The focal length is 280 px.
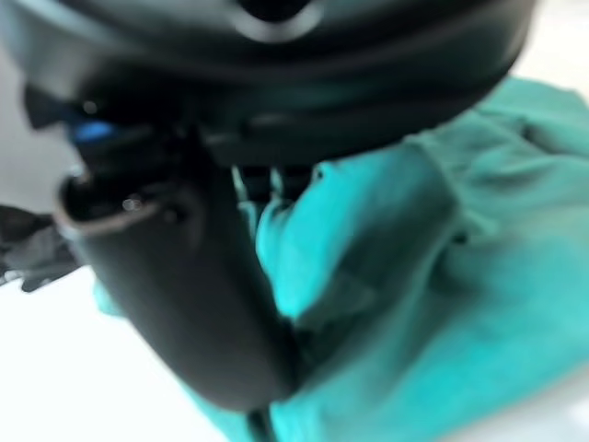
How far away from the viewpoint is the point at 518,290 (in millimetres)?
105

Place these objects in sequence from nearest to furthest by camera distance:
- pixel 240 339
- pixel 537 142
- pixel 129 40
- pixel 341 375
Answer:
pixel 129 40
pixel 240 339
pixel 341 375
pixel 537 142

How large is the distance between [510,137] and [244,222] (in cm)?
18.0

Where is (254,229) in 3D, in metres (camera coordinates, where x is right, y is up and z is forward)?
(-0.020, 0.000, 0.141)

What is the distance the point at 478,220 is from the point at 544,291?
0.118ft

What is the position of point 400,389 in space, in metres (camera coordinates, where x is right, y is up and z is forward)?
(0.039, -0.058, 0.100)

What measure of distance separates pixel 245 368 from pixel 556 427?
0.114 m

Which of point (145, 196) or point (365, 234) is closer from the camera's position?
point (145, 196)

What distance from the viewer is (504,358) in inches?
3.89

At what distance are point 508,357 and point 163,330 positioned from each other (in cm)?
11.5

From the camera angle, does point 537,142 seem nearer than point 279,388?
No

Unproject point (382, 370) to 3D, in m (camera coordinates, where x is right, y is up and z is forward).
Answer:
(0.031, -0.050, 0.098)

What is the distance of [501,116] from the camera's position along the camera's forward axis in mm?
178

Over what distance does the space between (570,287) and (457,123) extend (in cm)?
11.9

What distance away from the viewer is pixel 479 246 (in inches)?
4.57

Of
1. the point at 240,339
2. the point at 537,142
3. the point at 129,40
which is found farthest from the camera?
the point at 537,142

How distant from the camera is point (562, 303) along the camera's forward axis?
0.331ft

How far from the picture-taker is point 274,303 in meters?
0.077

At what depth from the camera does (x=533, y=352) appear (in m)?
0.098

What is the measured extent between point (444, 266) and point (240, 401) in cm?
9.4

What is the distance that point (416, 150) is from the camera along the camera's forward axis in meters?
0.146

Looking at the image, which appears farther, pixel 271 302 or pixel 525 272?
pixel 525 272

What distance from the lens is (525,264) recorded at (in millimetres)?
108
